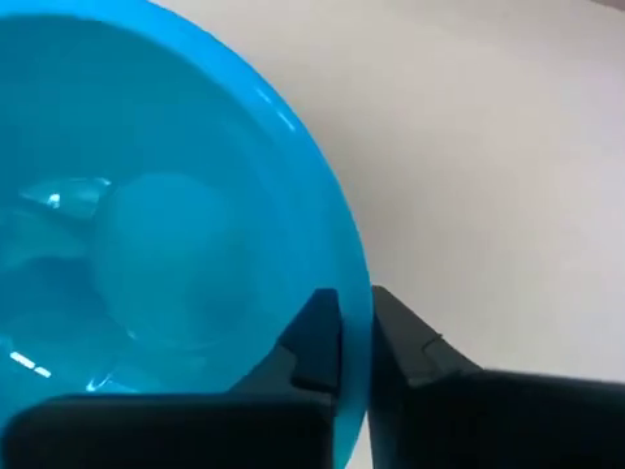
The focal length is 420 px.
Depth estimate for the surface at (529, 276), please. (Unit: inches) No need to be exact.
It's 7in away.

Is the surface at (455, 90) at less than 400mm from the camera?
Yes.

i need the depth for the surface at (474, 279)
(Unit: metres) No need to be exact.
It's 0.17m away.

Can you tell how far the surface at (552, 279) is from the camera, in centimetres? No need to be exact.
The depth is 17cm.

